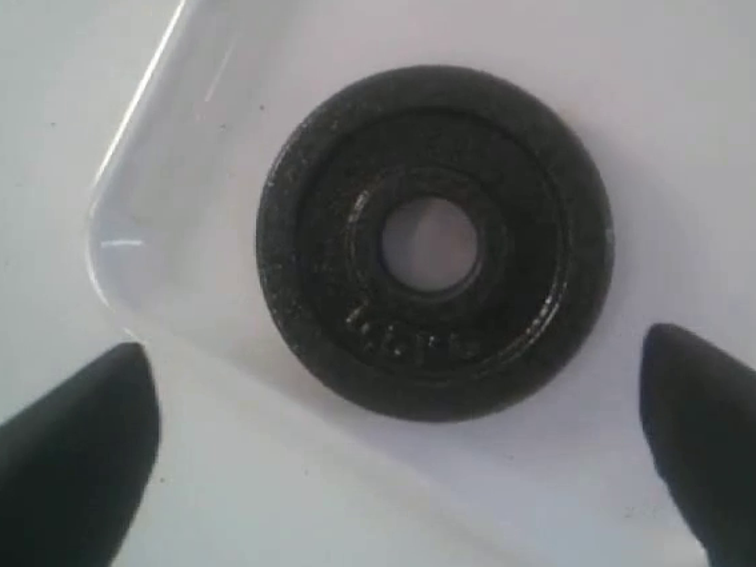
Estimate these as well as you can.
**Answer right or left: where is the white tray at x=148, y=127 relative to the black plate at x=436, y=238 in the photo? Answer in JSON.**
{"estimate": "left"}

**In screen terms, is the white tray at x=148, y=127 up or down from the black plate at x=436, y=238? Answer in JSON.**
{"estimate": "up"}

**Is the black plate at x=436, y=238 too wide for fingers limited to a 5 centimetres opening? Answer in JSON.**
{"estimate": true}

